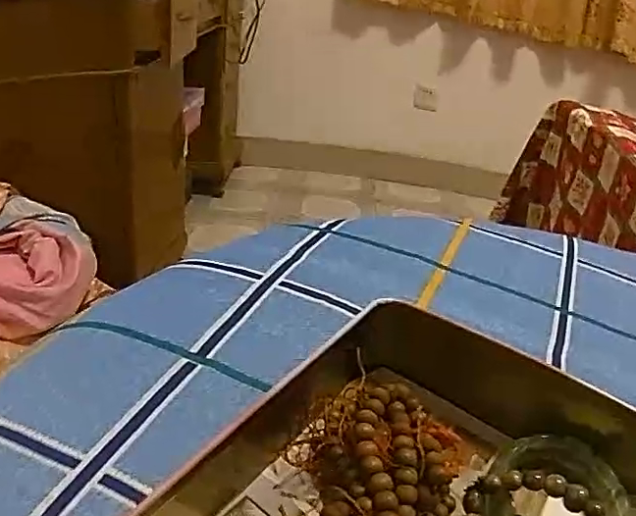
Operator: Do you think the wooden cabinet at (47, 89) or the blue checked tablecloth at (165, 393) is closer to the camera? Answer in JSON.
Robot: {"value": "blue checked tablecloth"}
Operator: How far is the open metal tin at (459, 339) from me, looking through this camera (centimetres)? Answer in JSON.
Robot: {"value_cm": 24.2}
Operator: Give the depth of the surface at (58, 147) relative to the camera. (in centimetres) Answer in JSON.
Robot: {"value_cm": 108.9}
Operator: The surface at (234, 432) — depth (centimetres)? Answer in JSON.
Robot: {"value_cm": 16.8}
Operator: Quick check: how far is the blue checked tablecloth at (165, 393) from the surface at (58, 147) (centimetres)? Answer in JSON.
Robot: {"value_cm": 99.4}
